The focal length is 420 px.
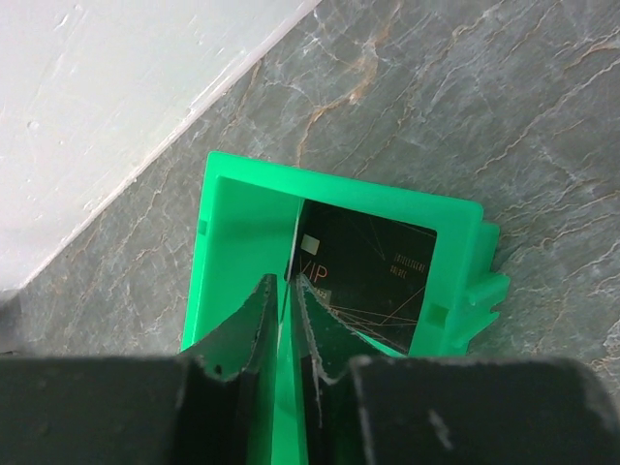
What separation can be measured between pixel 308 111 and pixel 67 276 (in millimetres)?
353

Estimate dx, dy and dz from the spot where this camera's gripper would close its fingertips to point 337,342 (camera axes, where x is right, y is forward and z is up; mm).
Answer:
(15, -64, -5)

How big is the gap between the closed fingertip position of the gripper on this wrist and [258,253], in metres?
0.067

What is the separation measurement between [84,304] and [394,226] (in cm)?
36.7

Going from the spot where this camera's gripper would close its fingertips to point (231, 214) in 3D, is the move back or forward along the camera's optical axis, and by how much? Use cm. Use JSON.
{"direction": "forward", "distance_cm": 4.4}

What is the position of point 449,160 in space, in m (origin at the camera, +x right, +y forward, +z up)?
(0.066, 0.203, 0.034)

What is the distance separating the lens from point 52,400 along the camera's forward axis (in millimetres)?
30

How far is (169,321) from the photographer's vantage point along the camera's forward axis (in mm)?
338

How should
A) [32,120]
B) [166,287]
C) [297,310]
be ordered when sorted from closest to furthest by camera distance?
1. [297,310]
2. [32,120]
3. [166,287]

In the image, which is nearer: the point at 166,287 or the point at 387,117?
the point at 387,117

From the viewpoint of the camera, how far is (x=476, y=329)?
0.164 m

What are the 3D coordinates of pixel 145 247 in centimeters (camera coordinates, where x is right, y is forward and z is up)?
(-14.2, 35.4, -1.3)

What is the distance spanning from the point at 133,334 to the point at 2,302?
332mm

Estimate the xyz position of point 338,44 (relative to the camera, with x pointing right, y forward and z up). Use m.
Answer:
(0.016, 0.237, 0.106)

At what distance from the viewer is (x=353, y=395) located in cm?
3.8

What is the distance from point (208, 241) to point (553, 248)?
0.486 feet

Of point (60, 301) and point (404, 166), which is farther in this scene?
point (60, 301)

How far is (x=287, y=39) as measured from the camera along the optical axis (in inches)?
10.19

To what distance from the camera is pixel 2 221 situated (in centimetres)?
36.4

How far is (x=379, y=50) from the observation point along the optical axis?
8.76 inches

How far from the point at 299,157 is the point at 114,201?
219mm

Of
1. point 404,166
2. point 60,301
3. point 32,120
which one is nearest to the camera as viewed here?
point 404,166

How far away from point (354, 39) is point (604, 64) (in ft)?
0.385

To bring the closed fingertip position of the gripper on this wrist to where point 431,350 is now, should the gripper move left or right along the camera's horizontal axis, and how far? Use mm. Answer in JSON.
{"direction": "right", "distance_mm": 47}

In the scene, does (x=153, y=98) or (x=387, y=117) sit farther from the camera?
(x=153, y=98)

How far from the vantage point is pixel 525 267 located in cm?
18.5

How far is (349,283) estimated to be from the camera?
21.0 cm
